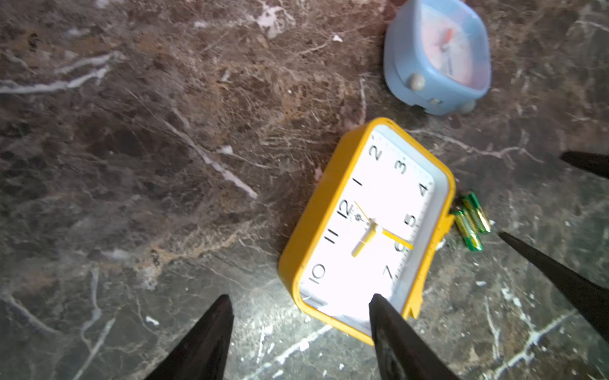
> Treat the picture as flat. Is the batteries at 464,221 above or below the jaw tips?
above
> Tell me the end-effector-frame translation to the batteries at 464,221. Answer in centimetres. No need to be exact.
right by 18 cm; down by 5 cm; forward by 12 cm
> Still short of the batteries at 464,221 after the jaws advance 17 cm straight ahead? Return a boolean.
false
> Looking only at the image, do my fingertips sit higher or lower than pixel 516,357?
higher
